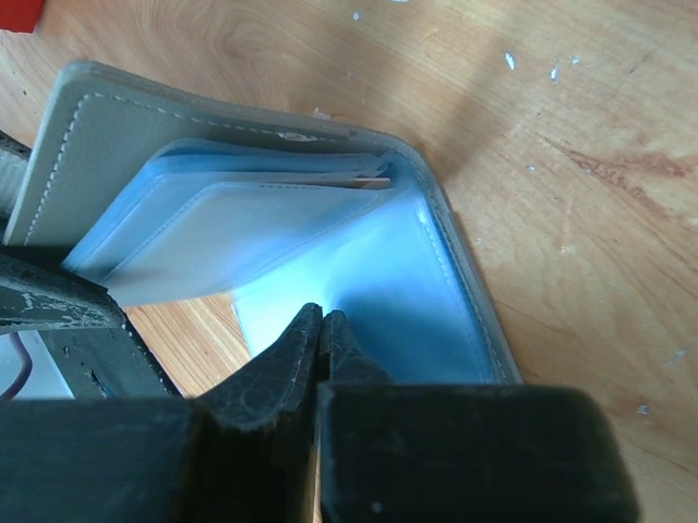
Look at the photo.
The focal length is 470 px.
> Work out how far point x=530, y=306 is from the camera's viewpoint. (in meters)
0.116 metres
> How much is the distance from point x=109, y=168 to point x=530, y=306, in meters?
0.099 metres
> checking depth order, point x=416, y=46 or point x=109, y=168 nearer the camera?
Point x=109, y=168
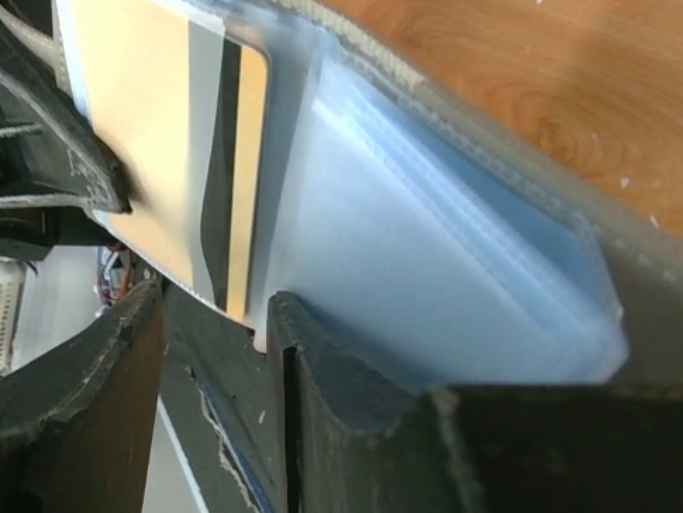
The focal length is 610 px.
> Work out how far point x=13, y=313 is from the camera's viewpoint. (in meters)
0.868 metres
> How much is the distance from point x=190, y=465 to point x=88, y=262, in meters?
0.281 metres
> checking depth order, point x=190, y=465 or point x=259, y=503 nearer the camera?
Point x=259, y=503
